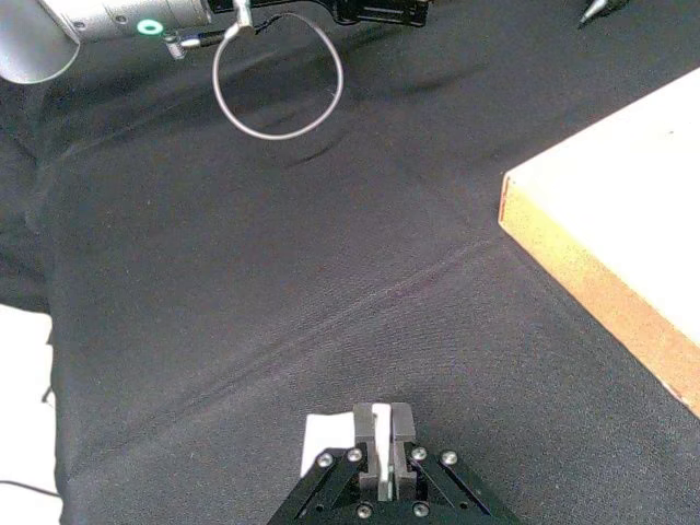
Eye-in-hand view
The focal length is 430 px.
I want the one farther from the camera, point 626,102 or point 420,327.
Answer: point 626,102
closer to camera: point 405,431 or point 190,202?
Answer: point 405,431
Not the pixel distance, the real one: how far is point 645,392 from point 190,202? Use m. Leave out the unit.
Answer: 0.285
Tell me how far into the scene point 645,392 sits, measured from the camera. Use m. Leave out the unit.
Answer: 0.190
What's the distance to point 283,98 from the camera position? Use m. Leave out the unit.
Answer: 0.354
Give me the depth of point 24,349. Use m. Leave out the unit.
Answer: 1.162
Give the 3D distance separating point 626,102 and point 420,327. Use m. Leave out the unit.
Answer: 0.225
